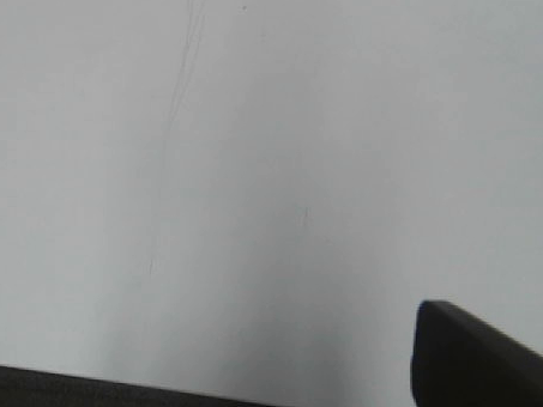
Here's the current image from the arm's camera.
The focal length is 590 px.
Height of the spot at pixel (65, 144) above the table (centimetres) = 0
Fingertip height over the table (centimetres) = 19
